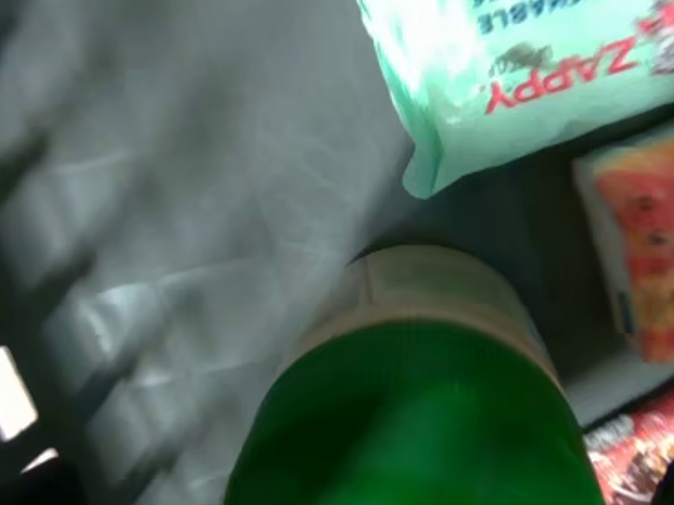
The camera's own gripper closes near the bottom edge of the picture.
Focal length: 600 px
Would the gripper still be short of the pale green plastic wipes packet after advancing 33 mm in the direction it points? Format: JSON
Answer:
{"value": true}
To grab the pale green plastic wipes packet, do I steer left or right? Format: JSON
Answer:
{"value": "right"}
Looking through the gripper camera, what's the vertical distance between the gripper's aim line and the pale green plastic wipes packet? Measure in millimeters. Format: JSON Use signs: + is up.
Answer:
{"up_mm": 62}
